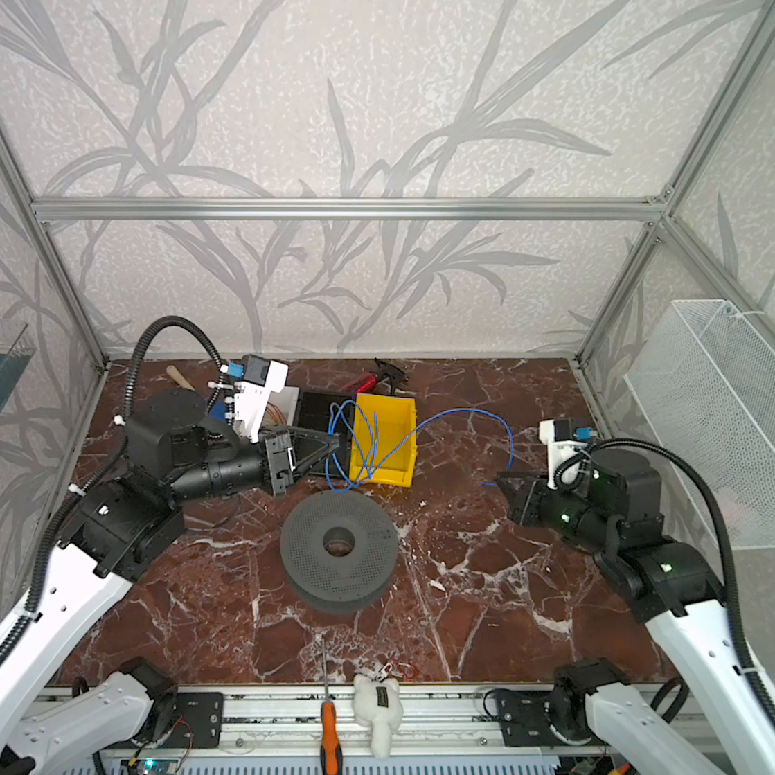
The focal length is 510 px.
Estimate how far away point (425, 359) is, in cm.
123.0
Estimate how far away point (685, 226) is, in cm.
94.6
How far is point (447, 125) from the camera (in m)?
0.879
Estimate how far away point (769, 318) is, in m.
0.775
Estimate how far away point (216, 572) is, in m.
0.900
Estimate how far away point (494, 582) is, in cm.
89.4
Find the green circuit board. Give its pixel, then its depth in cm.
(138, 772), 72.1 cm
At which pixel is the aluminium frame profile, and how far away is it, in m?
(45, 210), 0.957 m
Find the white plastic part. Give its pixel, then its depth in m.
(377, 703), 0.736 m
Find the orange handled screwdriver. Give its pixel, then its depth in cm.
(331, 755), 69.8 cm
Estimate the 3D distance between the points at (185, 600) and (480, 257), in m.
0.883
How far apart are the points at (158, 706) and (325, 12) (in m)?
0.995
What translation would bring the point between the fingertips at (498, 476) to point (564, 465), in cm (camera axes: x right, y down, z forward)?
4.1, -3.0, -11.6
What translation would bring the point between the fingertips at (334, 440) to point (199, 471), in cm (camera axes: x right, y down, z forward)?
-13.7, 2.4, -8.6
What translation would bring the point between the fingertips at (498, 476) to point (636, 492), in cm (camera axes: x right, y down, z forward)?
6.6, -1.6, -22.2
